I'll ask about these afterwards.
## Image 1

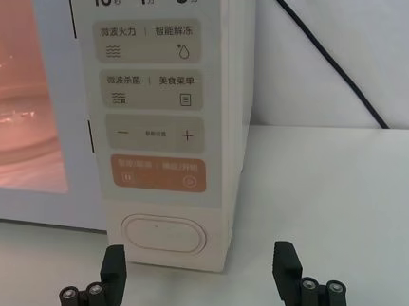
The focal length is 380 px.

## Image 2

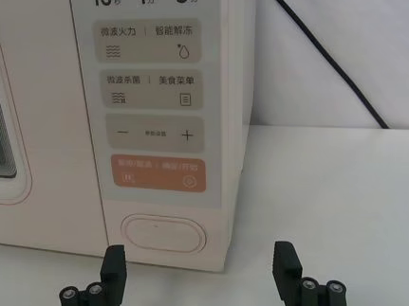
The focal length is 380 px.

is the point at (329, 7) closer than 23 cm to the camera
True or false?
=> false
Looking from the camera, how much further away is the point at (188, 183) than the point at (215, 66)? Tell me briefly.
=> 3.5 cm.
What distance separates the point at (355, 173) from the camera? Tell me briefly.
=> The point at (355, 173) sits about 39.7 cm away.
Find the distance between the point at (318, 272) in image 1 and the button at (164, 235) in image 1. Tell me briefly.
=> That's roughly 11.6 cm.
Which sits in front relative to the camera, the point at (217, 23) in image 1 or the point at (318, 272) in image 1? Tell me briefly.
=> The point at (217, 23) in image 1, I think.
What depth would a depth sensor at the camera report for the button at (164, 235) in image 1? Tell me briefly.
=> It's 25.0 cm away.
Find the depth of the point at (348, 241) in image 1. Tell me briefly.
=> Estimated at 30.7 cm.
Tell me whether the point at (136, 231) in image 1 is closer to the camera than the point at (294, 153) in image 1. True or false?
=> true
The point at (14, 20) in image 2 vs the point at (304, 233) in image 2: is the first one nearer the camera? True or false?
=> true
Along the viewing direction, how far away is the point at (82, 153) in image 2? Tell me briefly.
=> The depth is 23.1 cm.
